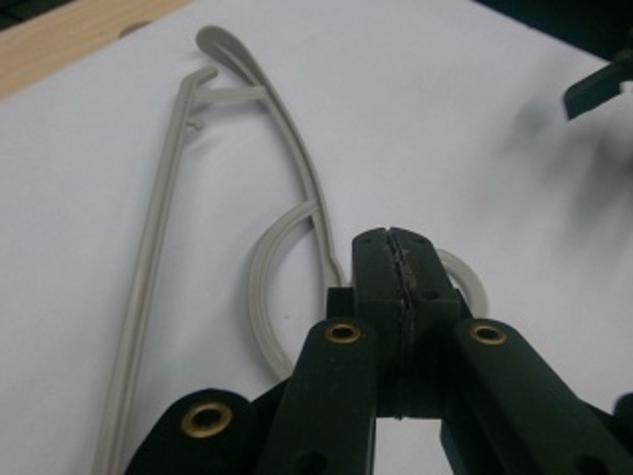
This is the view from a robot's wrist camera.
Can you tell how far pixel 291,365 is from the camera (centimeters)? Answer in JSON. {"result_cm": 21.5}
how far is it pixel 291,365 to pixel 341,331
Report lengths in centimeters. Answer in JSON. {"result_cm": 14.5}
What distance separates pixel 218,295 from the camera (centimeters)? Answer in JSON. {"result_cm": 23.9}
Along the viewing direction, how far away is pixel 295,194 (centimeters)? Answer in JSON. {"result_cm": 28.1}
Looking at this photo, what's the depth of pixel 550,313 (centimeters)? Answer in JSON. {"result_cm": 24.8}
